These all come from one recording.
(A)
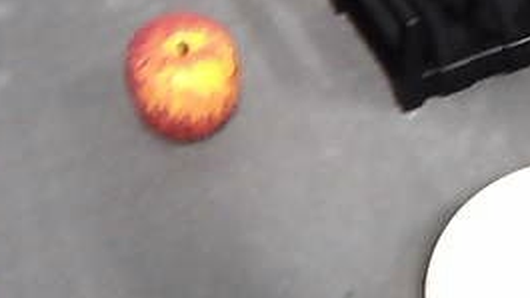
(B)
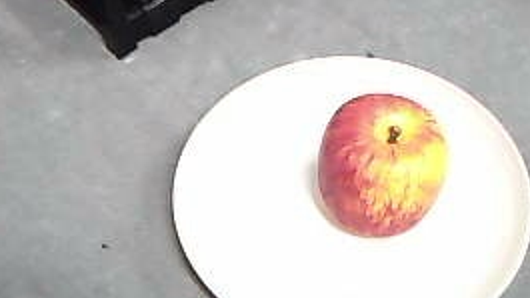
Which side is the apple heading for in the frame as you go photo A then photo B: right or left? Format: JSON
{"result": "right"}
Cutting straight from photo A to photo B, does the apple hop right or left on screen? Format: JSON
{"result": "right"}
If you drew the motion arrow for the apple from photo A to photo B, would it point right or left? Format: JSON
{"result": "right"}
